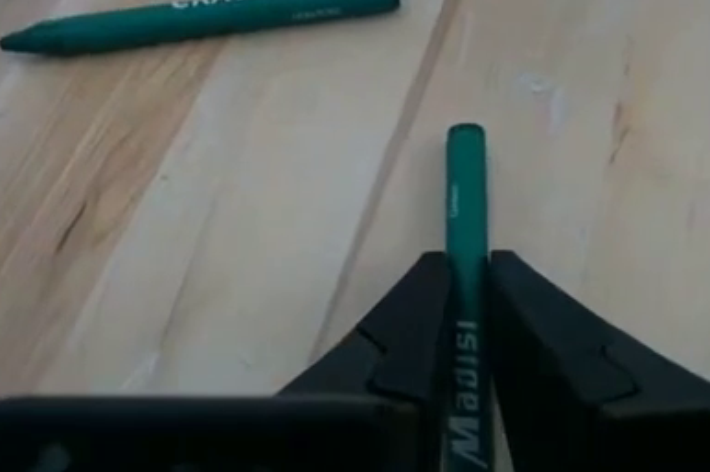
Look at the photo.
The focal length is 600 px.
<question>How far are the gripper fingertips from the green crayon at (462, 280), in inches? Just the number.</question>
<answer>1.3</answer>
